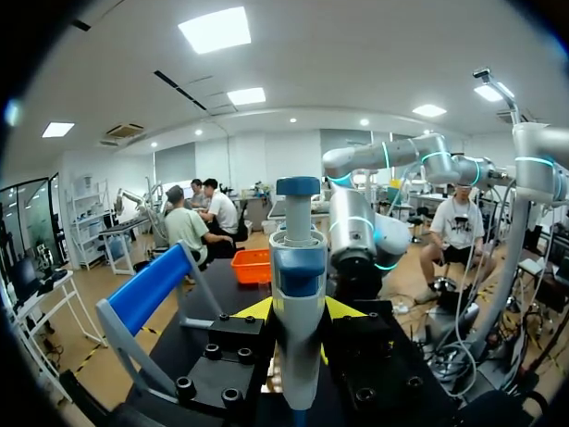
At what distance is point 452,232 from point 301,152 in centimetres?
470.3

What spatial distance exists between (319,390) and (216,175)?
586.7cm

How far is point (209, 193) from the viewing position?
261.6 centimetres

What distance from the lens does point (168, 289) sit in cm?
32.4

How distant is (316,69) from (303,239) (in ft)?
9.61

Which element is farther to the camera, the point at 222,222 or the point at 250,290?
the point at 222,222

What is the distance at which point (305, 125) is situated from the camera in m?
4.96

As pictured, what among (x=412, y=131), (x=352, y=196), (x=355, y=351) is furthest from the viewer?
(x=412, y=131)

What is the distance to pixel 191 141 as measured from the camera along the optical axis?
5138mm

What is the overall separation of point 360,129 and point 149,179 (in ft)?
18.16

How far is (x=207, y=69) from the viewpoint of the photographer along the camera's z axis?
1840 mm

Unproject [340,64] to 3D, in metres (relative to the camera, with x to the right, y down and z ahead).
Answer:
(0.683, -1.989, 1.970)

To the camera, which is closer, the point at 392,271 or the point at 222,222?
the point at 392,271

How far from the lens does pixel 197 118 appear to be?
355.9cm

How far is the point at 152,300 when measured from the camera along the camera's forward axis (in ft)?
0.87

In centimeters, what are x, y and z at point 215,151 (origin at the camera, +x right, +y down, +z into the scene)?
(-208.0, -186.2, 542.2)

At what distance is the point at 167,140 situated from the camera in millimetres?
4417
